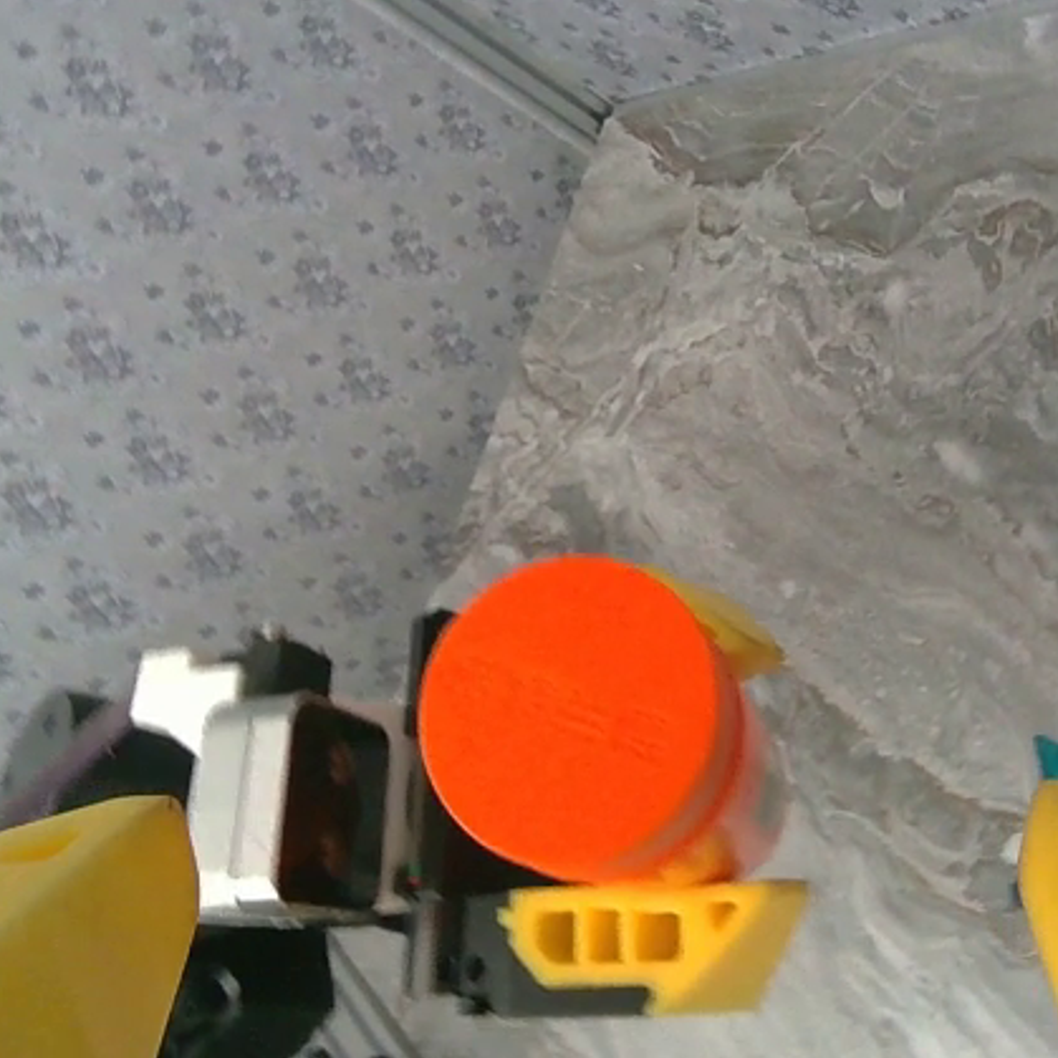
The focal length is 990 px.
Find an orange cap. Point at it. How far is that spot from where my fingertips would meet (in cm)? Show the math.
Where the fingertips would meet: pixel (608, 836), depth ≈ 9.3 cm
Orange cap: pixel (579, 700), depth ≈ 15.5 cm
Forward = object depth − fingertip depth = 15.5 − 9.3 = 6.2 cm
Right of the fingertips ≈ -0.4 cm
Down from the fingertips ≈ 0.2 cm
Distance = √(forward² + right² + down²) = √(6.2² + (-0.4)² + 0.2²) = 6.2 cm
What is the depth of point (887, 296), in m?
0.549
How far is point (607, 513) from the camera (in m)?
0.675
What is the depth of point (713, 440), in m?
0.619
